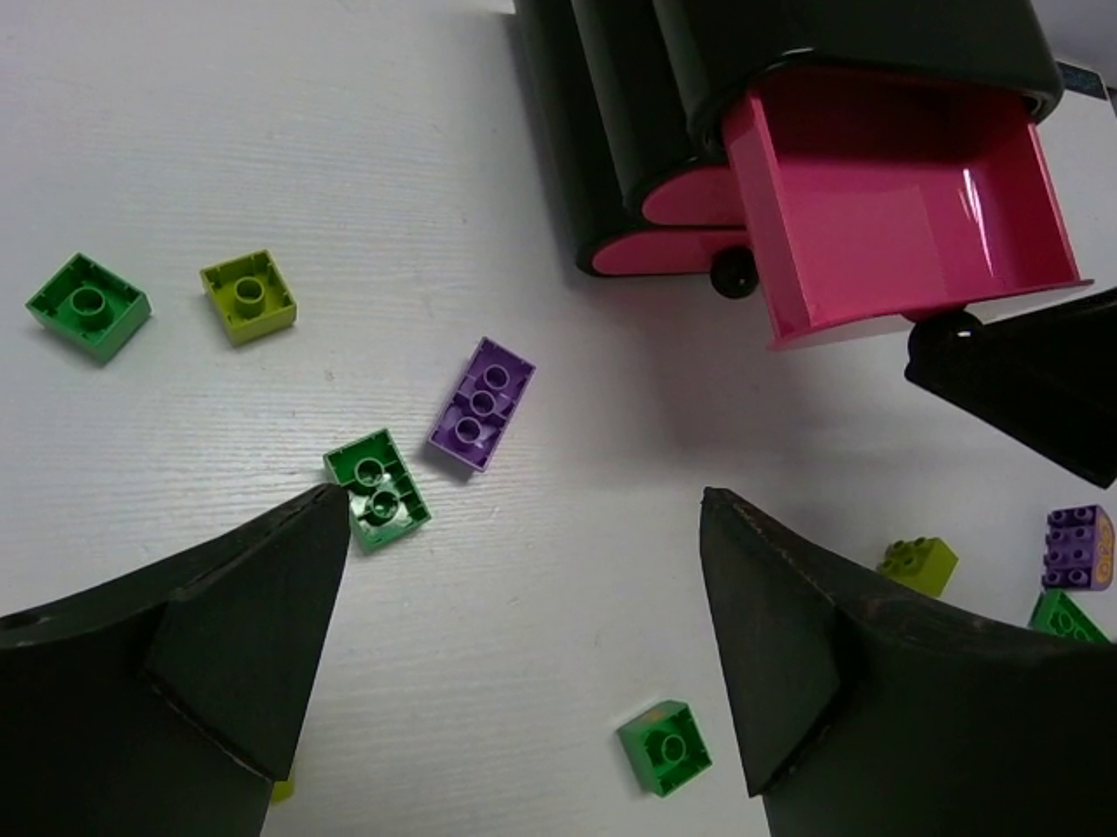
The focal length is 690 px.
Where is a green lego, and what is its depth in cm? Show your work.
Location: (88, 304)
Endpoints: (68, 341), (110, 275)
Size in pixels = √((110 - 68)² + (341 - 275)²) = 78 px
True size ≈ 3.4 cm
Depth = focal length × true size / size in pixels = 690 × 3.4 / 78 = 30.1 cm
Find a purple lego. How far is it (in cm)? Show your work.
Location: (479, 410)
Endpoints: (455, 457), (508, 351)
Size in pixels = √((508 - 455)² + (457 - 351)²) = 119 px
True size ≈ 6.1 cm
Depth = focal length × true size / size in pixels = 690 × 6.1 / 119 = 35.4 cm
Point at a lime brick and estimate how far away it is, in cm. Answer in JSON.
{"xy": [920, 565], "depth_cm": 40.5}
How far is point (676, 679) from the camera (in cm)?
36.2
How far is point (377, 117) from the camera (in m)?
0.388
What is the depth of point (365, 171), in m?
0.376
